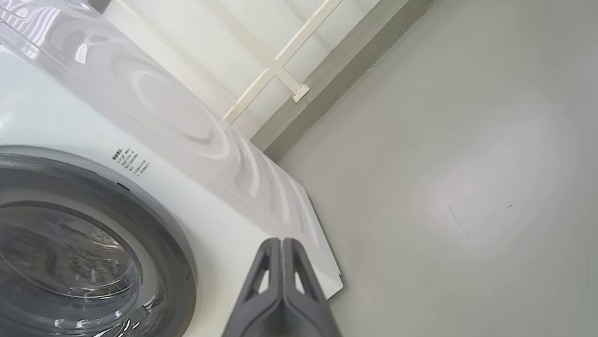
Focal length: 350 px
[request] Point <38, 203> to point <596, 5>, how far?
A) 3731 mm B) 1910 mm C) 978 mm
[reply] C
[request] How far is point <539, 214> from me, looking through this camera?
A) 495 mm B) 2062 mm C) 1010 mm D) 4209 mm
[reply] A
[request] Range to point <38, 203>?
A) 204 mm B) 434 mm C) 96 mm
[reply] B
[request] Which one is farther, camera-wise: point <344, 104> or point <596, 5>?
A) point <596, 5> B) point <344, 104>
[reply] B
